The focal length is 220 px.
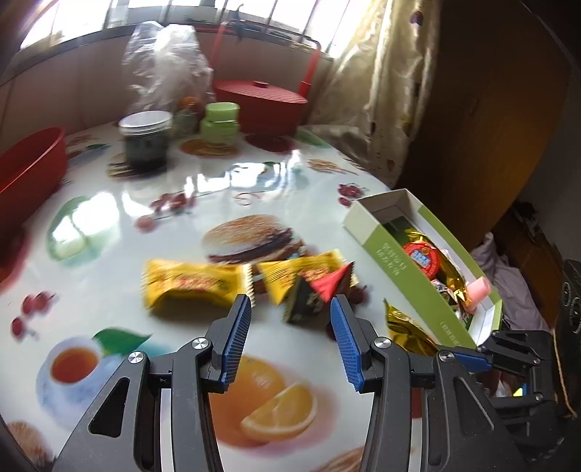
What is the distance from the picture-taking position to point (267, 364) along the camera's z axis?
13.3 centimetres

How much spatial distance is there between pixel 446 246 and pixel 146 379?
0.37 metres

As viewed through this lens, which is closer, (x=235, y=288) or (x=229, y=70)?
(x=235, y=288)

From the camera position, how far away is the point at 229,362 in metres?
0.07

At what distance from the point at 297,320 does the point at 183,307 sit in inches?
3.30

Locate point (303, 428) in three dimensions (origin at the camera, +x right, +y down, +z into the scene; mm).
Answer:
(10, 120, 108)

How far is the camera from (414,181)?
0.88m

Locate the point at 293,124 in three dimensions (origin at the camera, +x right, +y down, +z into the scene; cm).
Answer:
(1.1, -24.3, 40.9)

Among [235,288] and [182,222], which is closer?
[235,288]

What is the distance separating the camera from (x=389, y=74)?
1.660 feet

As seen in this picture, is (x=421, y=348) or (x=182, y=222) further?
(x=182, y=222)

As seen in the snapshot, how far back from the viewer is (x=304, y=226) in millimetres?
234

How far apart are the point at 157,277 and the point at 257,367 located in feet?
0.30

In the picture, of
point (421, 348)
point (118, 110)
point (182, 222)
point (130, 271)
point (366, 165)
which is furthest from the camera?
point (366, 165)

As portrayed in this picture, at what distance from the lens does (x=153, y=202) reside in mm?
197

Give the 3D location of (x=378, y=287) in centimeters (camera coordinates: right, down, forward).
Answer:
(9.1, 4.3, 20.8)

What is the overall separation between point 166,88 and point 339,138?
0.52 meters

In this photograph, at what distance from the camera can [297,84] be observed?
1.918 feet

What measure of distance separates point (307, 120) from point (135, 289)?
2.444 feet

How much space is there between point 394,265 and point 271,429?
0.19 m

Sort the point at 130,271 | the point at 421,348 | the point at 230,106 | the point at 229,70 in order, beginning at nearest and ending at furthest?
the point at 421,348, the point at 130,271, the point at 230,106, the point at 229,70

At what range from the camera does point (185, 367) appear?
62 millimetres

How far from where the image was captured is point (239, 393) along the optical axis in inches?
4.52
